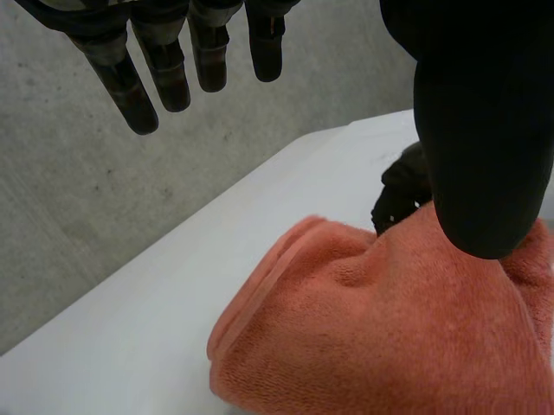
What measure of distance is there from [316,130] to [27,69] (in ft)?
2.36

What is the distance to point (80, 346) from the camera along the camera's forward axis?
1.470 feet

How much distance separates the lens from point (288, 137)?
961mm

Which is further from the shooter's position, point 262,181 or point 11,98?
point 262,181

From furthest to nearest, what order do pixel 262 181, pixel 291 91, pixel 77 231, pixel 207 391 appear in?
pixel 291 91, pixel 262 181, pixel 77 231, pixel 207 391

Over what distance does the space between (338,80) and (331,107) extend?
0.323 feet

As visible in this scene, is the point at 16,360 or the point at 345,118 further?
the point at 345,118

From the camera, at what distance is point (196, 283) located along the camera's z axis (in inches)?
18.19

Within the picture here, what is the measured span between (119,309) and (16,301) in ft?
0.69

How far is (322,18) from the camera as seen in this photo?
41.35 inches

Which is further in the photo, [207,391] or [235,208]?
[235,208]

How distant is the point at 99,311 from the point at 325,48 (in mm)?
961

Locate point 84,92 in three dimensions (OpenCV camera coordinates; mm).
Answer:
(-353, -215, 616)

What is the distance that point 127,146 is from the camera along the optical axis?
26.35 inches

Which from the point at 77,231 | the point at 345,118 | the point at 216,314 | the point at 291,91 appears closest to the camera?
the point at 216,314

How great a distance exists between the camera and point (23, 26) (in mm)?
556

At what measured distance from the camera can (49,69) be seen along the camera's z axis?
580 mm

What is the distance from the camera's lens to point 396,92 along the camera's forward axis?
53.41 inches

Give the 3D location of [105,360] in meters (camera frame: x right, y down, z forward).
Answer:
(-0.200, 0.175, 0.391)

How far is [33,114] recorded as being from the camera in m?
0.57

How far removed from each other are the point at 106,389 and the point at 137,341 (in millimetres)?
61

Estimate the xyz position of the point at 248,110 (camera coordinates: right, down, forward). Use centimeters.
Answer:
(-7.6, -25.6, 86.6)

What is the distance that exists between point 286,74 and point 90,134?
0.55 metres
